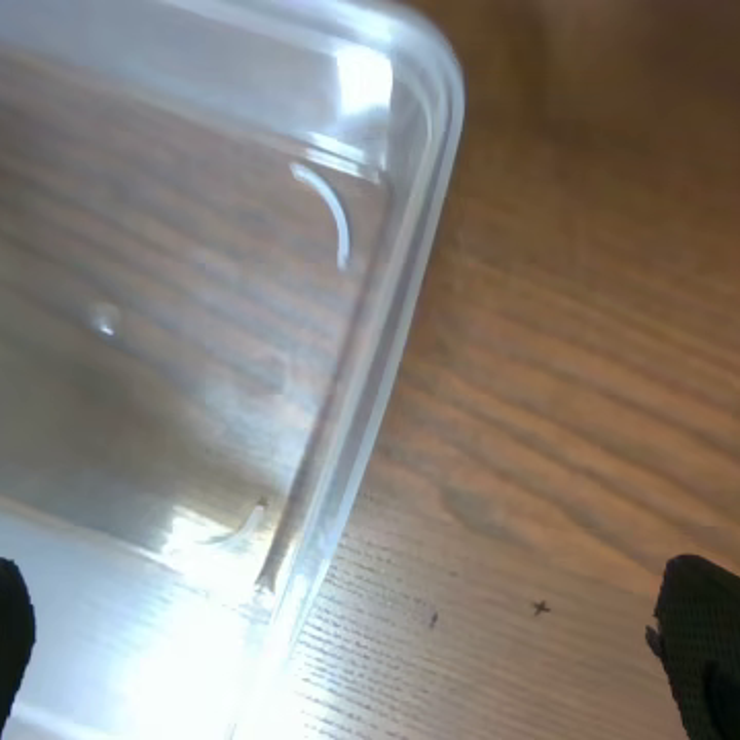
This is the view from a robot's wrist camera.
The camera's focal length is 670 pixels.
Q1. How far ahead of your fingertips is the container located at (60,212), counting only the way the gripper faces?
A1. 6.7 inches

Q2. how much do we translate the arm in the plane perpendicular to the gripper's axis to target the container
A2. left: 3.9 inches, up: 0.9 inches

